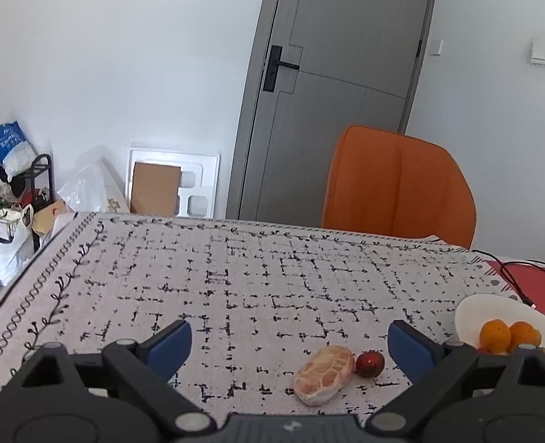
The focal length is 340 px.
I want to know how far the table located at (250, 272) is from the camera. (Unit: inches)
Approximately 14.9 in.
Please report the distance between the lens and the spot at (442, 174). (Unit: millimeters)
Approximately 823 mm.
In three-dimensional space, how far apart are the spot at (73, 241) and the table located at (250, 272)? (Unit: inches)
About 9.1 in, straight-line.
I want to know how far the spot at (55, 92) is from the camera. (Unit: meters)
About 1.373 m from the camera.
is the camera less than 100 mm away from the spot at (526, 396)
yep
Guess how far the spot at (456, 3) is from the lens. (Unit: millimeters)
Somewhere near 1219 mm.
